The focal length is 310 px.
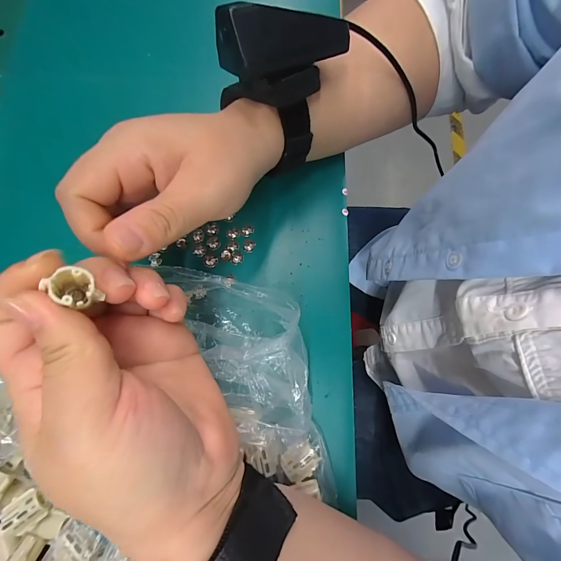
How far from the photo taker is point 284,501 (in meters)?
0.142

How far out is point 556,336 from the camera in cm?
14.8

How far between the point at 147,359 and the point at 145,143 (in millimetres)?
101

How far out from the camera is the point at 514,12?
0.191 metres

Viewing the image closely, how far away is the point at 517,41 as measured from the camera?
0.198 meters

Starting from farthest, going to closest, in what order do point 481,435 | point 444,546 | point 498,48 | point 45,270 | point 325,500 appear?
point 444,546, point 498,48, point 325,500, point 481,435, point 45,270

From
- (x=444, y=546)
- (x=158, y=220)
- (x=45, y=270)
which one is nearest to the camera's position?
(x=45, y=270)

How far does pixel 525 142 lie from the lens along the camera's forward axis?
163 mm

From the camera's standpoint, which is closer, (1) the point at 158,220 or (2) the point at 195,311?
(1) the point at 158,220

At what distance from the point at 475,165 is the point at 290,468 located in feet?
0.725

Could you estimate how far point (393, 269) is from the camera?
0.916 ft

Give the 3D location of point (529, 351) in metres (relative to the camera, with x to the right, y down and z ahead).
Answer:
(0.127, 0.036, 0.157)

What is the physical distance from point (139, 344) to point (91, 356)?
0.036 m

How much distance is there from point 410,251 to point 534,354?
0.413ft

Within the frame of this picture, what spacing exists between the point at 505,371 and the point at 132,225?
205mm

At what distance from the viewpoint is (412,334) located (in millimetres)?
278

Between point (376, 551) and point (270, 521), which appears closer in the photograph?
point (270, 521)

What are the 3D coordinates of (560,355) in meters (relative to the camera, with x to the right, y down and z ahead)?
(0.132, 0.035, 0.146)

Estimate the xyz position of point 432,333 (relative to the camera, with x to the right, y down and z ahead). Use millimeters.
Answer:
(129, 45, 262)

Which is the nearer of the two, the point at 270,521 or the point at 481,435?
the point at 270,521

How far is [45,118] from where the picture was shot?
0.662 metres

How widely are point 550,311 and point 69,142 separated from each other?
0.903 meters

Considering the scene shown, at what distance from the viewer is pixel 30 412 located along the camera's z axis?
4.43 inches
